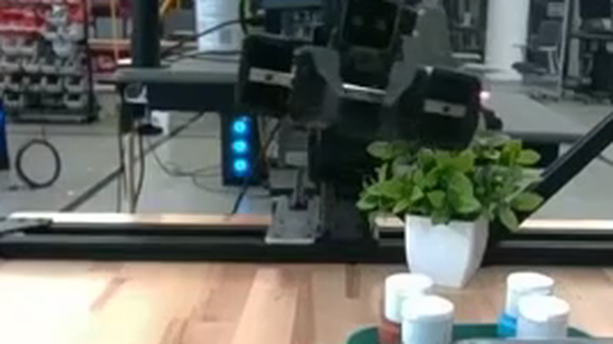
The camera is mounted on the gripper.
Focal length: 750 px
From the lens, the spot at (503, 145) is about 26.9 in away.
The spot at (591, 60) is at a depth of 169.3 in.
The range from the camera to the spot at (343, 269) is 29.3 in.
